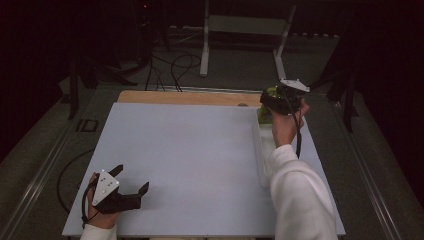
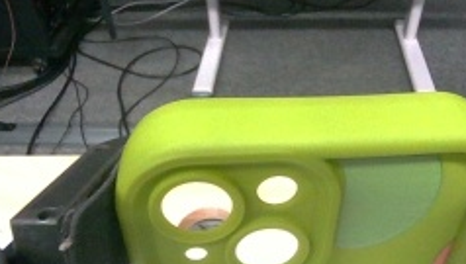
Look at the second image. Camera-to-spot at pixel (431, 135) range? 0.071 meters
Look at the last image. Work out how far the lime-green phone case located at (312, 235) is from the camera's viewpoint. 0.081 meters
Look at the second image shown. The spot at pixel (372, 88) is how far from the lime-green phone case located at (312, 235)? 1.460 meters
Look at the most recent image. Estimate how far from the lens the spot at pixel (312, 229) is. 0.080 meters
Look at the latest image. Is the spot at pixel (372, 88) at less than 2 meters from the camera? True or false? true
